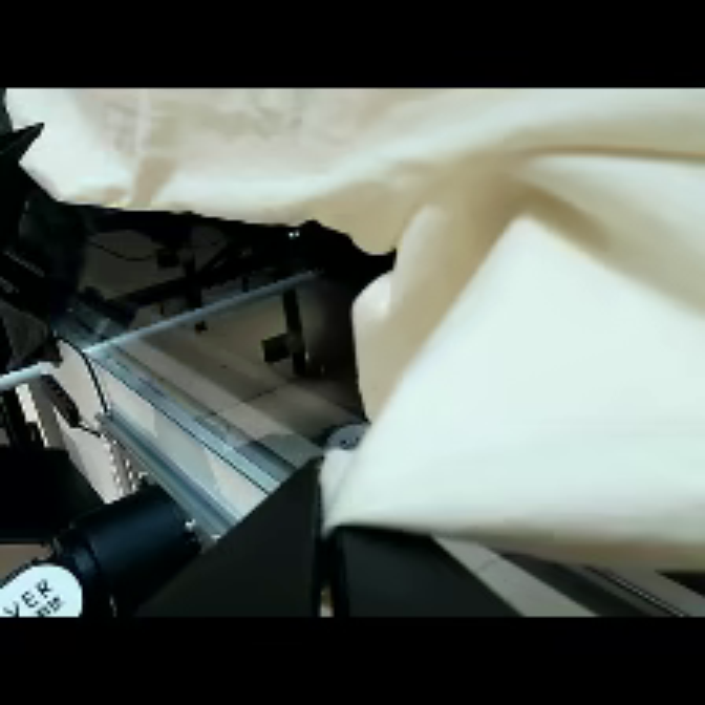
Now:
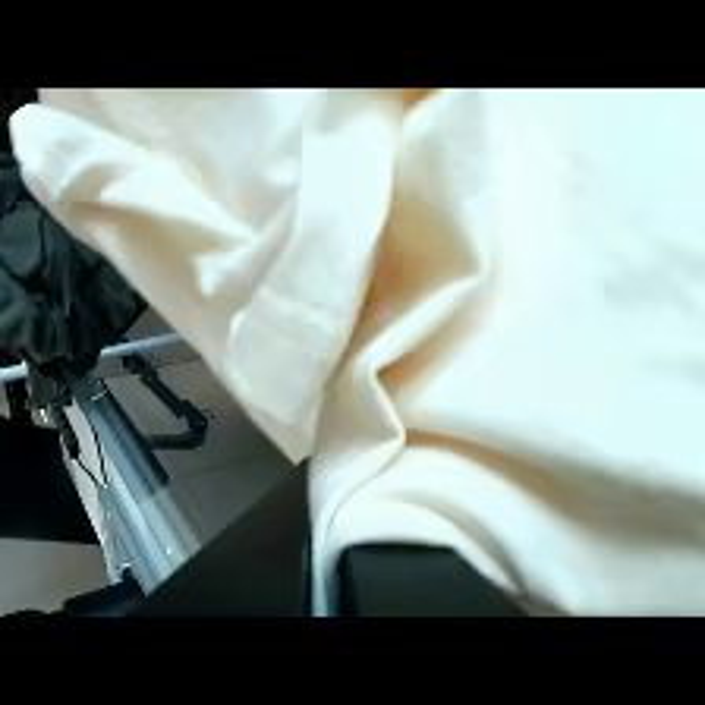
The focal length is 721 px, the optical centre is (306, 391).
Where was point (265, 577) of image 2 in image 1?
on the gripper
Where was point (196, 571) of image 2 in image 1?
on the gripper
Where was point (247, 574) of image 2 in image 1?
on the gripper
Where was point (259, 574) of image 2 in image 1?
on the gripper
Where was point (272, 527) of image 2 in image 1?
on the gripper
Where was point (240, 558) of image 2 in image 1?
on the gripper
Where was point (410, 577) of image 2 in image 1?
on the gripper
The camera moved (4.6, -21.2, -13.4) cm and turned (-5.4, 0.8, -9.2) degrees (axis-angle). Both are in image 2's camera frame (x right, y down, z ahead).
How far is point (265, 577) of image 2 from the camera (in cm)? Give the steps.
In image 1: it moves with the camera, so can't triangulate
Estimated depth ≈ 10.7 cm
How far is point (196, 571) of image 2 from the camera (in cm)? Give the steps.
In image 1: it moves with the camera, so can't triangulate
Estimated depth ≈ 10.9 cm
